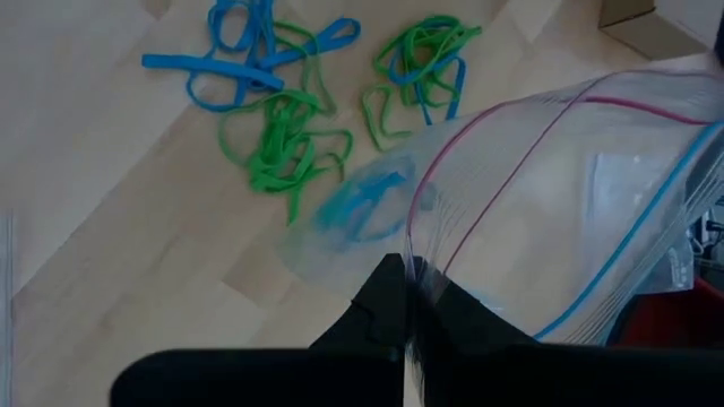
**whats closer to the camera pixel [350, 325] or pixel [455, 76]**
pixel [350, 325]

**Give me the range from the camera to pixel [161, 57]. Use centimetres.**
21.6

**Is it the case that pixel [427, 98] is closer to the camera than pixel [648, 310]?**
Yes

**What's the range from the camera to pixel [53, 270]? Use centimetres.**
21.0

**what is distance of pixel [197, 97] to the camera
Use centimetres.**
23.0

